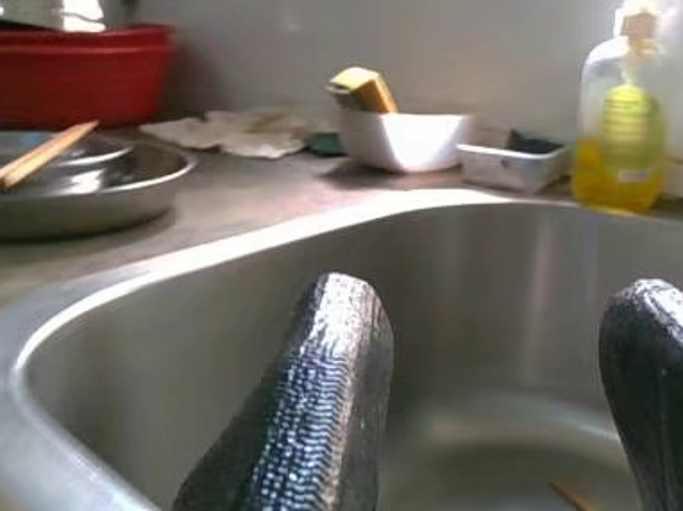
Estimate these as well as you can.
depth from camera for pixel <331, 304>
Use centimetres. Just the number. 8.8
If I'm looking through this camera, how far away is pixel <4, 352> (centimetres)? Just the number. 30.9
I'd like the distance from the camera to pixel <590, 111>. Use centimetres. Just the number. 53.9
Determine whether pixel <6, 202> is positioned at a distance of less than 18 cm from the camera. Nope.
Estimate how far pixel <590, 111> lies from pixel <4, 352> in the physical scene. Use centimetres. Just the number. 42.8
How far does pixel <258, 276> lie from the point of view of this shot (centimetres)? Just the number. 44.7
